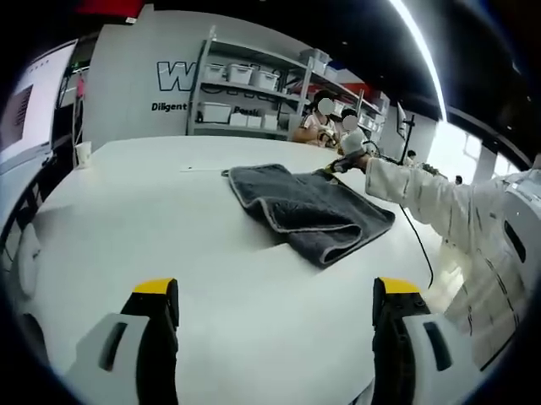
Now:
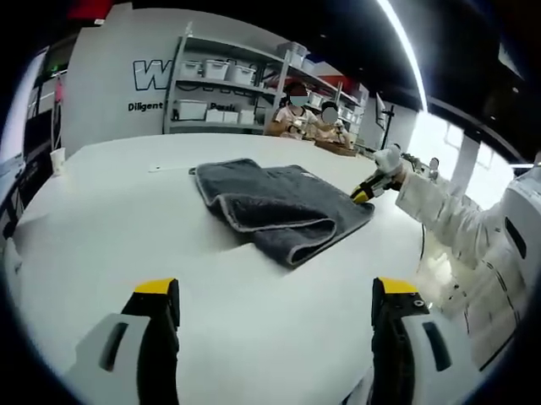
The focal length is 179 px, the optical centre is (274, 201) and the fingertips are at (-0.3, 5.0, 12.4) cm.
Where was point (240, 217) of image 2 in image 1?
[278, 219]
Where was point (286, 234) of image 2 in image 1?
[318, 237]
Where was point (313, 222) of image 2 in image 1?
[342, 227]
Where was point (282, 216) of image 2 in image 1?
[315, 220]
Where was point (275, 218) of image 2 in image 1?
[309, 222]
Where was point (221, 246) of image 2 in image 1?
[256, 246]
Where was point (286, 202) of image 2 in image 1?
[318, 207]
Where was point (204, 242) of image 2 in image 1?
[242, 241]
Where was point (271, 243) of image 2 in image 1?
[306, 244]
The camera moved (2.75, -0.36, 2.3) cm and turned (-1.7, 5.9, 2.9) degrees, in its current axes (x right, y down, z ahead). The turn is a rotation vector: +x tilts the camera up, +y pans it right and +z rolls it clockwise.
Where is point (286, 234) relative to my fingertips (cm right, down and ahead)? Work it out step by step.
Match in image 1: (318, 237)
Lens distortion: too large to triangulate
Depth by eye ≈ 26.4 cm
Right of the camera = (x − centre x) × depth / focal length = (286 − 274) × 26.4 / 179 = 1.8 cm
Down from the camera = (y − centre y) × depth / focal length = (234 − 201) × 26.4 / 179 = 4.9 cm
Offset = (right, down, depth) − fingertips = (1.8, 4.9, 26.4) − (-0.3, 5.0, 12.4) = (2.1, -0.1, 14.0) cm
Is that point where the fingertips would close? no
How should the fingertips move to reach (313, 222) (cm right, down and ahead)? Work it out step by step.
Match in image 1: (342, 227)
Lens distortion: small
Without the rotation = (342, 227) rotated by (1.7, -5.9, -2.9) degrees = (322, 218)
Shift in x = 322 − 313 = 9 px, too small to triangulate
Depth by eye ≈ 30.5 cm
Right of the camera ≈ 6.8 cm
Down from the camera ≈ 3.5 cm
Offset = (right, down, depth) − fingertips = (6.8, 3.5, 30.5) − (-0.3, 5.0, 12.4) = (7.1, -1.5, 18.1) cm
Is that point where the fingertips would close? no
